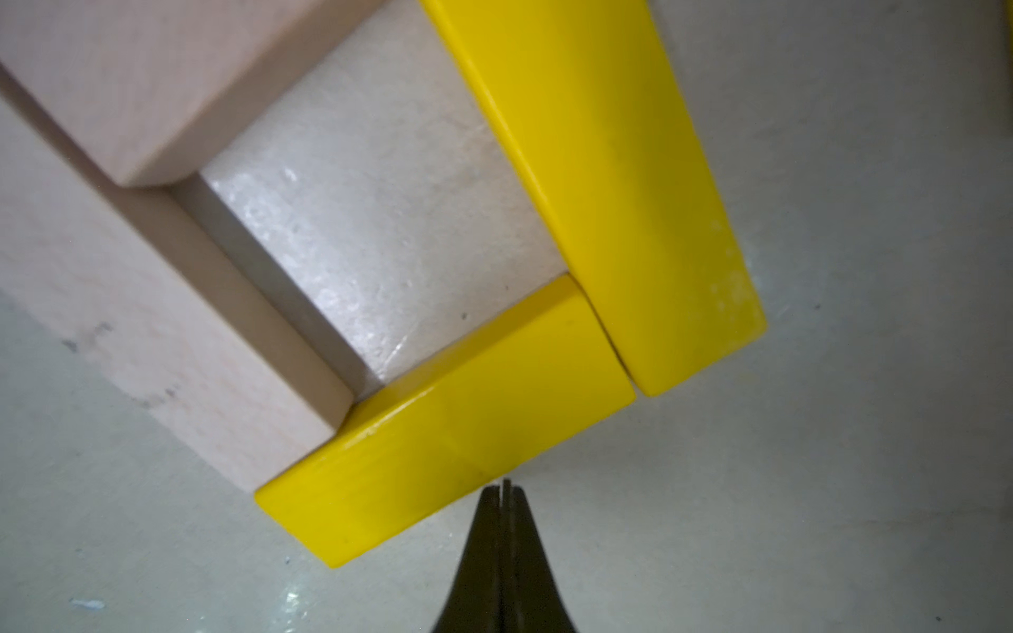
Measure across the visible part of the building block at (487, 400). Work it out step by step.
Real span ~ 8.9 cm
Edge pixels: (276, 520), (602, 336)
Span in pixels = sqrt((602 - 276)**2 + (520 - 336)**2) = 374 px
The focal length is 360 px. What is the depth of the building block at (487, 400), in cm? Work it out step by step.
Depth = focal length * real span / span in pixels = 360 * 8.9 / 374 = 8.6 cm
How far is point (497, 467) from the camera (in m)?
0.09
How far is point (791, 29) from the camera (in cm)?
7.1
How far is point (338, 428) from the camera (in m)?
0.09
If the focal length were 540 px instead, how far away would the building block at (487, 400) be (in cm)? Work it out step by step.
Depth = focal length * real span / span in pixels = 540 * 8.9 / 374 = 12.9 cm
